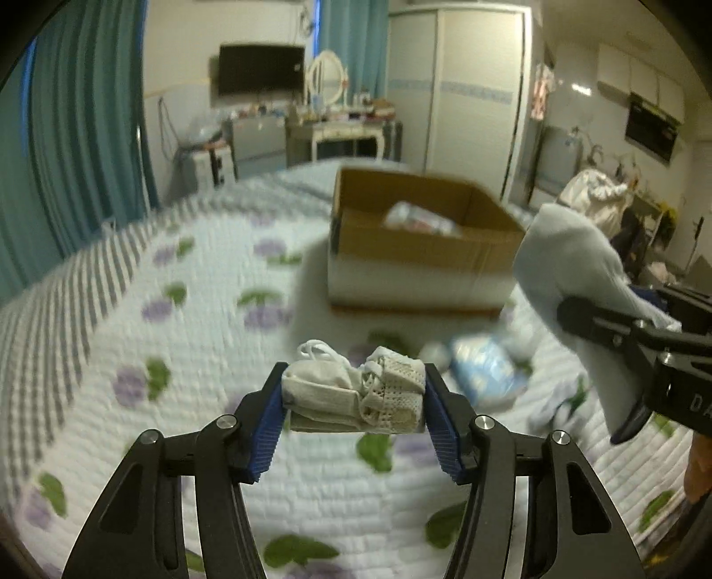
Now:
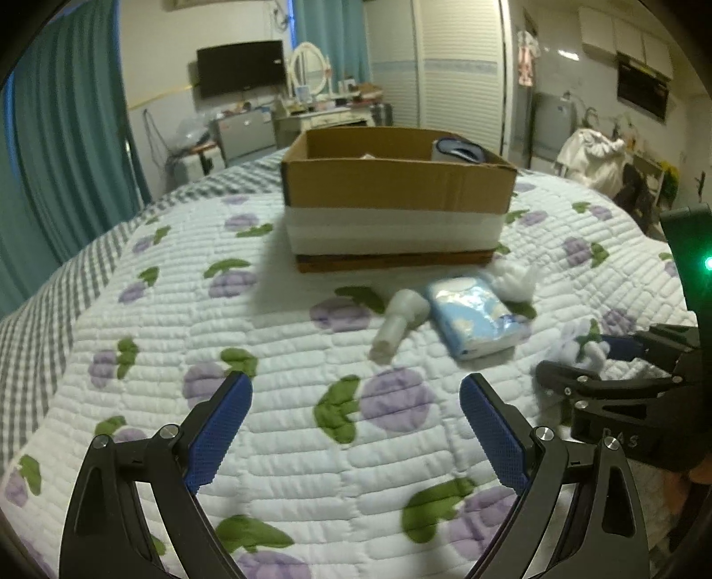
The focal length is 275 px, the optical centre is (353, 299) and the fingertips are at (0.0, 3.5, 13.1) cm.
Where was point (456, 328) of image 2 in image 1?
[471, 385]
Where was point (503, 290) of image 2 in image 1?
[510, 351]
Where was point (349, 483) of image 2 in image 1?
[387, 504]
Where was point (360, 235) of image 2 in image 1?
[393, 288]
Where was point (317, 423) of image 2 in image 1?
[358, 456]
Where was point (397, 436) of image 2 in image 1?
[427, 467]
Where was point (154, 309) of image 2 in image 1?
[184, 330]
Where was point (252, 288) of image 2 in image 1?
[288, 323]
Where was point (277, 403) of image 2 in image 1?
[322, 438]
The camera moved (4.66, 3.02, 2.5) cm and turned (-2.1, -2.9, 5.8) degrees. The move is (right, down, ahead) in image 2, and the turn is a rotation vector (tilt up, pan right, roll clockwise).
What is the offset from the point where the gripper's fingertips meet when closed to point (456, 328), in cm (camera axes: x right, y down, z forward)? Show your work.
In image 1: (471, 385)
Lens distortion: too large to triangulate
Depth by eye ~ 17.8 cm
Right of the camera ~ 7.0 cm
Down from the camera ~ 2.0 cm
From the fingertips = (right, down, depth) - fingertips = (7.0, 2.0, 17.8) - (0.0, 3.5, 13.1) = (7.0, -1.5, 4.7) cm
Is that point where the fingertips would close? no
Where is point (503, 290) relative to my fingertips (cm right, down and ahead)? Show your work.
In image 1: (510, 351)
Lens distortion: too large to triangulate
Depth by eye ~ 20.3 cm
Right of the camera ~ 12.4 cm
Down from the camera ~ -0.8 cm
From the fingertips = (right, down, depth) - fingertips = (12.4, -0.8, 20.3) - (0.0, 3.5, 13.1) = (12.4, -4.3, 7.2) cm
Is that point where the fingertips would close? no
